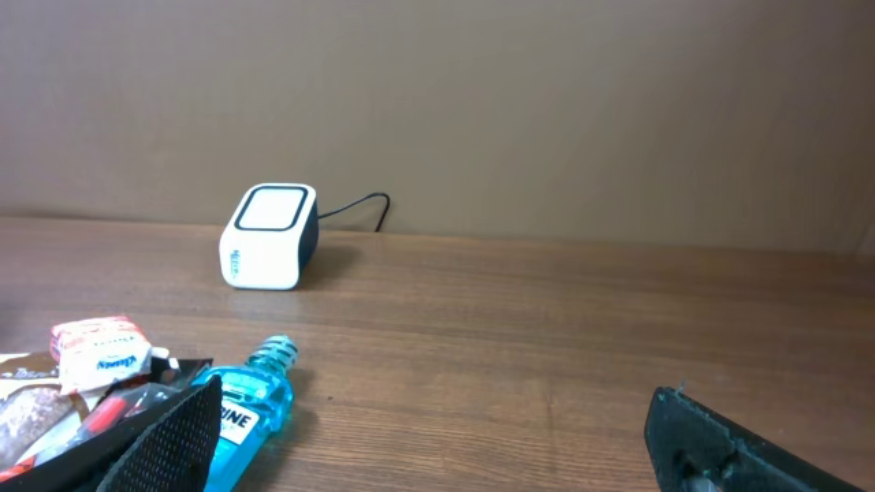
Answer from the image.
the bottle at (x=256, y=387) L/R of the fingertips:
left
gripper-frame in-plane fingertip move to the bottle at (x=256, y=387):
left 12.3 cm / down 14.5 cm
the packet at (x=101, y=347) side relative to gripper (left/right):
left
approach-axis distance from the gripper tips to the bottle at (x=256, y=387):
16.3 cm
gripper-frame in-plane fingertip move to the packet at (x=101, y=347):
left 24.5 cm / down 13.2 cm
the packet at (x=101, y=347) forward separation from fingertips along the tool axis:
18.8 cm
